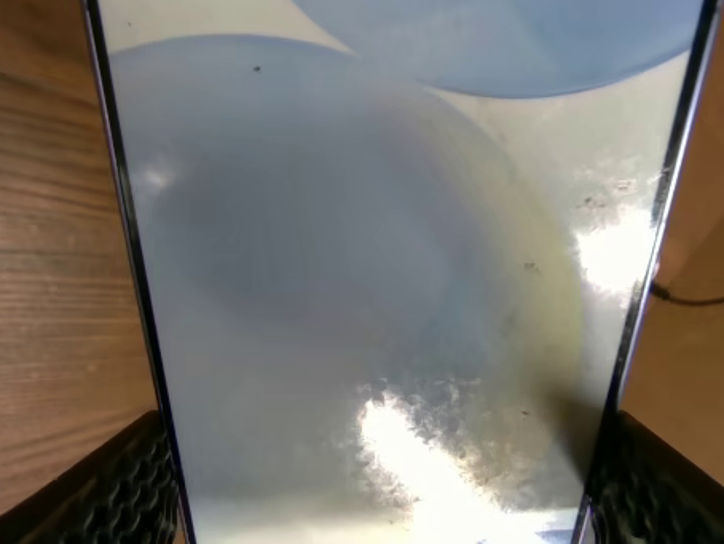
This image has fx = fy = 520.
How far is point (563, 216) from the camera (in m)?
0.07
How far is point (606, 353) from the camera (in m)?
0.08
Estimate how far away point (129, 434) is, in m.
0.08
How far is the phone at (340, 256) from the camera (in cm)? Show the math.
Physical size ≈ 7.4 cm
Endpoints: (131, 256), (654, 256)
Apparent size = 654 − 131 = 523 px
Distance from the camera = focal length × physical size ÷ apparent size = 520 × 7.4 ÷ 523 = 7.4 cm
